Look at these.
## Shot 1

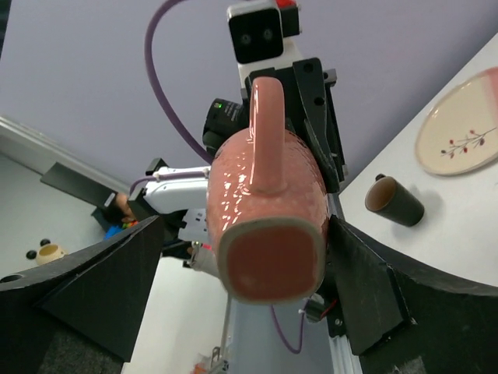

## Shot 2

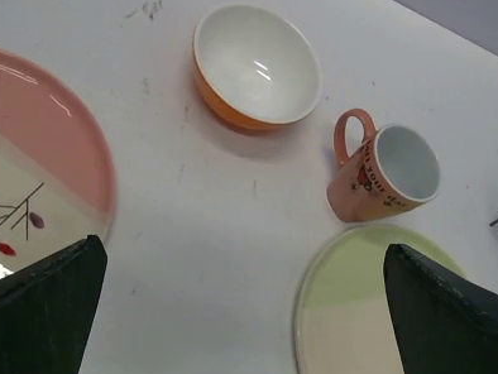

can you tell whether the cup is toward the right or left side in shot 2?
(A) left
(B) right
(B) right
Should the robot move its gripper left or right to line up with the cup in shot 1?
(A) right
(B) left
(A) right
